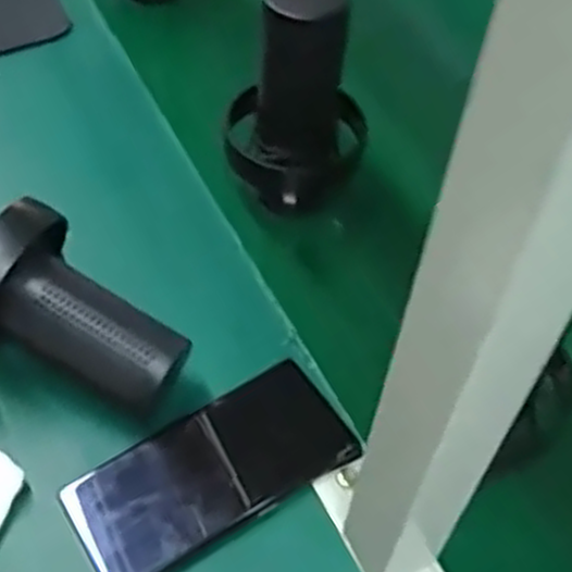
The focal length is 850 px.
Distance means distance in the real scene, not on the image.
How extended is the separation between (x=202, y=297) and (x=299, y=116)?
0.139 metres

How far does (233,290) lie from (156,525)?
0.172 meters

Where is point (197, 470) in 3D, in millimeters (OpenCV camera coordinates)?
(-51, 105, 491)

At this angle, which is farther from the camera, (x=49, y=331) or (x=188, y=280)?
(x=188, y=280)

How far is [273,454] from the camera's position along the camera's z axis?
501 millimetres

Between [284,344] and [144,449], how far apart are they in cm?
11.4

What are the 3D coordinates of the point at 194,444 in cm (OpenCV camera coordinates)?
(-5.4, 9.2, 50.1)

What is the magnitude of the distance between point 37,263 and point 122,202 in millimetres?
116

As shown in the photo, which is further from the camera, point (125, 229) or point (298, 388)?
point (125, 229)

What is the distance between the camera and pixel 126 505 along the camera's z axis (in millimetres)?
475

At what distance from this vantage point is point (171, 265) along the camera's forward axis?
0.595 meters

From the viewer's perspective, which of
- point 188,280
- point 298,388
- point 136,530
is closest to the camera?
point 136,530

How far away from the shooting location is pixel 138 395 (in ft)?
1.589

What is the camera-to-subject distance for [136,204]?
0.607 meters

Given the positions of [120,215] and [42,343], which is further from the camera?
[120,215]

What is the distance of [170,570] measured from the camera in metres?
0.459

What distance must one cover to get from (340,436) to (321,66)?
0.230 m

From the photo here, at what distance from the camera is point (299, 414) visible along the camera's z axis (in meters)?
0.513

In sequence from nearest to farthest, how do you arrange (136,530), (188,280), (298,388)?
(136,530) < (298,388) < (188,280)

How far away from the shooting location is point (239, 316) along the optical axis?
1.860 ft

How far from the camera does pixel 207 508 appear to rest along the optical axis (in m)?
0.478

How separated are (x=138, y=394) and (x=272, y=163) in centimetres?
18.3

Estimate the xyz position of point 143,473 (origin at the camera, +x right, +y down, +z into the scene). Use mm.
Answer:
(-81, 106, 487)
